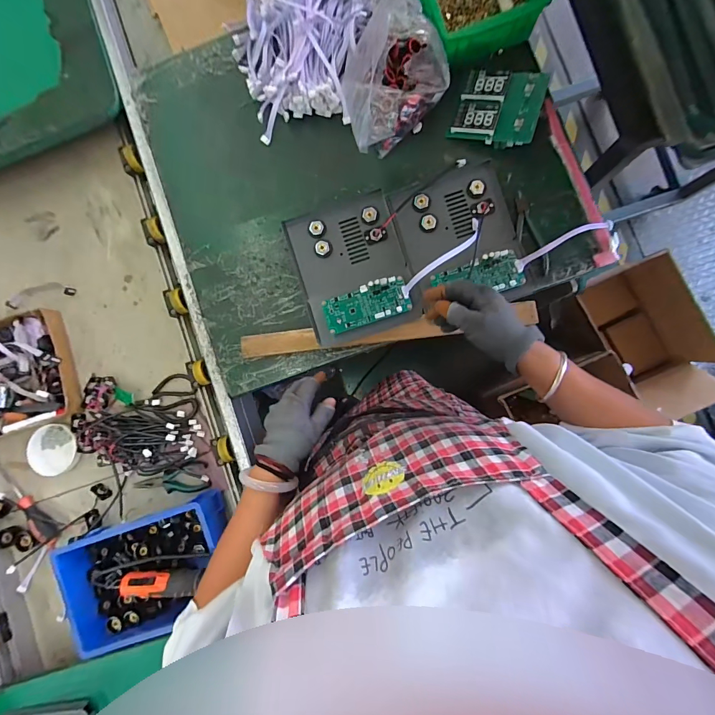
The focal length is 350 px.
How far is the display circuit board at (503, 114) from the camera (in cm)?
57.5
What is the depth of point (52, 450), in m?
0.693
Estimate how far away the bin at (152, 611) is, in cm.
64.9
